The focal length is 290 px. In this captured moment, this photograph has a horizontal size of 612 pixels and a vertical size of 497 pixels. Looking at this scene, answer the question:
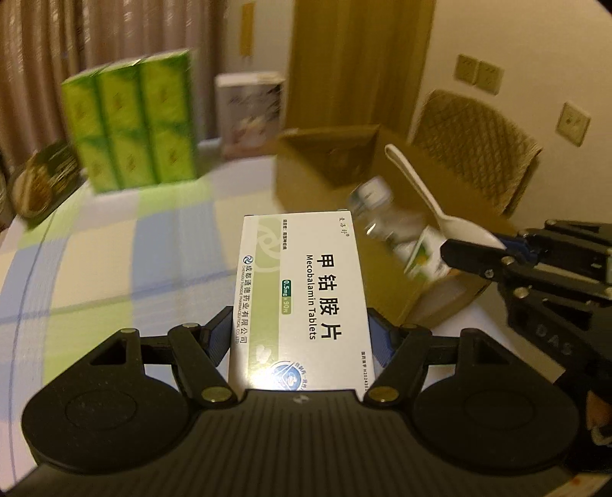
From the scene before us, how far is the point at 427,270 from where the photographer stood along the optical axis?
0.327 metres

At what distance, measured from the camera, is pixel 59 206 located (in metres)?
0.450

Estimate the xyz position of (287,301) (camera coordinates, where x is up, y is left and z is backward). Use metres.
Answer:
(-0.028, 0.007, -0.139)

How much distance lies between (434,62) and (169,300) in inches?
39.67

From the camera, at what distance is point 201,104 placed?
1.284 m

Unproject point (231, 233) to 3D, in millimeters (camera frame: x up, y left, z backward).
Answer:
(16, 108, -438)

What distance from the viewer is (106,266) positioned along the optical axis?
1.186ft

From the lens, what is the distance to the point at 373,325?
126 millimetres

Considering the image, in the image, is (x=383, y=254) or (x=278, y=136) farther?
(x=278, y=136)

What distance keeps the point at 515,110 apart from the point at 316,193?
26.88 inches

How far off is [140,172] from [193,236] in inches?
8.12

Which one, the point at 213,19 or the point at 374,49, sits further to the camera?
the point at 213,19

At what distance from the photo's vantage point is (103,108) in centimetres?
37.7

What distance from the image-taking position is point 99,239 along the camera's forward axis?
399 millimetres

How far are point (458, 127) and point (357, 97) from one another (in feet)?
1.046

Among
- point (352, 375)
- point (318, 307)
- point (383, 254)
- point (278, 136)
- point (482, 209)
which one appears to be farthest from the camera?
point (278, 136)

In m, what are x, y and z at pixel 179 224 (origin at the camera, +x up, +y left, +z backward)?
(0.033, 0.201, -0.444)

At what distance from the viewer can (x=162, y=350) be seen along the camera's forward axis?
85 mm

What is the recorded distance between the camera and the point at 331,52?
647 millimetres

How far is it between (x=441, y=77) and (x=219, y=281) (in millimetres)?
911

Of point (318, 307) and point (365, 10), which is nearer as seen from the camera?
point (318, 307)

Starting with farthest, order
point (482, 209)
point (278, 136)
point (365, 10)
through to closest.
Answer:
point (365, 10) > point (278, 136) > point (482, 209)

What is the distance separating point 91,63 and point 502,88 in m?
1.622
